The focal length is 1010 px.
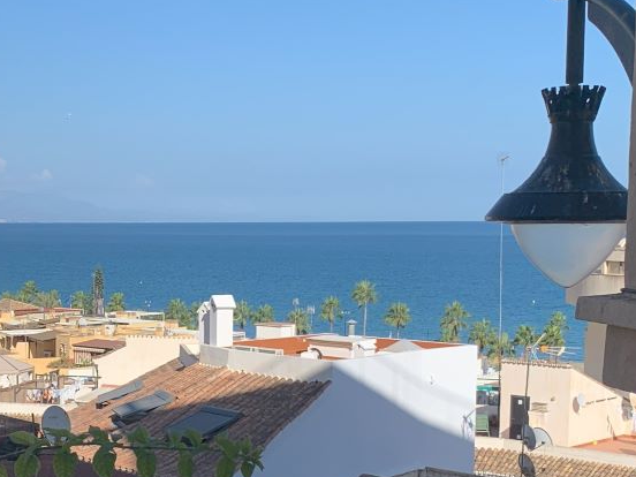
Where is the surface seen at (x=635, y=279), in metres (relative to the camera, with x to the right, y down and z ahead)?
(0.95, 0.12, 3.10)

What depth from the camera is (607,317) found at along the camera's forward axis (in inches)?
120

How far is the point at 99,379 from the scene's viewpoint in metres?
31.6

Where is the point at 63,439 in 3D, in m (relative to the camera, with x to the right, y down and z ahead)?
(-0.54, 0.42, 2.14)

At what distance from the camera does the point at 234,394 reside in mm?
16240

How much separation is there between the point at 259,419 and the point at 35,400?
55.8 ft

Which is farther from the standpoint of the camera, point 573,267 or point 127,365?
point 127,365

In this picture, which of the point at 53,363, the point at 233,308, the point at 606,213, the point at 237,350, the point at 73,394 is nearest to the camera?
the point at 606,213

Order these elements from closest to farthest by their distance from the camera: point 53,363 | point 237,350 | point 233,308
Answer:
point 237,350 → point 233,308 → point 53,363

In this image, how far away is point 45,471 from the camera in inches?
373

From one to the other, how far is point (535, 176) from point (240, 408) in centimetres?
1249

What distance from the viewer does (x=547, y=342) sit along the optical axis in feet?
208

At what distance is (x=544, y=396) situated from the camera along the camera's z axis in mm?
31042

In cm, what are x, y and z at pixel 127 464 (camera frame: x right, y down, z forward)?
(-243, 287, 1300)

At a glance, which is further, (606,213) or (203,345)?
(203,345)

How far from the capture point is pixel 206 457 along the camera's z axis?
43.0ft

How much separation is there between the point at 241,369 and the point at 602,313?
48.1ft

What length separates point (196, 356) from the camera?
19.5 m

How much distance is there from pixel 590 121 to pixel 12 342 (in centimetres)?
5492

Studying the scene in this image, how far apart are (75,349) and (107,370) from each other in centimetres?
1987

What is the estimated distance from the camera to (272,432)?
14141 millimetres

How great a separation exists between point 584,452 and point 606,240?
2101 centimetres

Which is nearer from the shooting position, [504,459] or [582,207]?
[582,207]
